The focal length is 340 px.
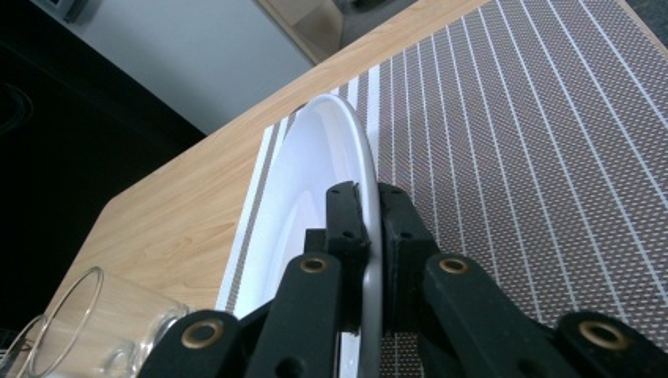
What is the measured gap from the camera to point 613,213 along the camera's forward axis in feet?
0.447

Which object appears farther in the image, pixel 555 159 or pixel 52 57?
pixel 52 57

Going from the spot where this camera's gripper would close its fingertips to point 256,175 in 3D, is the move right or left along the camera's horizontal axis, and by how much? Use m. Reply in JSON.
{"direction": "left", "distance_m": 0.086}

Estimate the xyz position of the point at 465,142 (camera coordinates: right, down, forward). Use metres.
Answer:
(0.078, -0.027, 0.201)

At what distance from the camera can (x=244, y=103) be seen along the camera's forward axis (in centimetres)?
177.6

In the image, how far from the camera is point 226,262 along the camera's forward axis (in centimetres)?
29.7

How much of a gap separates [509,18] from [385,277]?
23.1 centimetres

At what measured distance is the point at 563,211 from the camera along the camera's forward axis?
0.486 ft

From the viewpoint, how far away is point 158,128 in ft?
5.088

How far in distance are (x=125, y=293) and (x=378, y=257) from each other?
0.733 ft

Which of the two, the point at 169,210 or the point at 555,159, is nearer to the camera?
the point at 555,159

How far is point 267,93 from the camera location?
1729 mm

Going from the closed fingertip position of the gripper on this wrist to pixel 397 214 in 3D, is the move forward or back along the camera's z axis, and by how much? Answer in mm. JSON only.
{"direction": "back", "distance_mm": 24}

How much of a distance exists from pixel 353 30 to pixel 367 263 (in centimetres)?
190.0

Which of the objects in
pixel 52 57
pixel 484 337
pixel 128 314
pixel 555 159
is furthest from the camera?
pixel 52 57

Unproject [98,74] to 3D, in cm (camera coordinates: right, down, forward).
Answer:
(-93.8, -45.6, 135.8)

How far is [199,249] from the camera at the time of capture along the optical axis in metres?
0.340

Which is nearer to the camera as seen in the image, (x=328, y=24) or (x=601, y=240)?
(x=601, y=240)

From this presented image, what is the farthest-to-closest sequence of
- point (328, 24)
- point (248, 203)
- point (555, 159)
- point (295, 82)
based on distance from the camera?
point (328, 24), point (295, 82), point (248, 203), point (555, 159)

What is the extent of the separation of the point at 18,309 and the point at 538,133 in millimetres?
1616

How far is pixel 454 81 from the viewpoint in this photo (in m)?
0.235

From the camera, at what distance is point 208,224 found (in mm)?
356

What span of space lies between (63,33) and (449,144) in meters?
1.578

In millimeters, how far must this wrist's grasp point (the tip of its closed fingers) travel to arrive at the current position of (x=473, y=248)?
83

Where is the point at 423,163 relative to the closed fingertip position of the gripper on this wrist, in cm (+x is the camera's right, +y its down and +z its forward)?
(4.7, -2.3, 10.2)

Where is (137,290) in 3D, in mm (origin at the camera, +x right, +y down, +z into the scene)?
(-141, 74, 246)

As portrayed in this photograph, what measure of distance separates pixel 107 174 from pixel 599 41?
1.733 metres
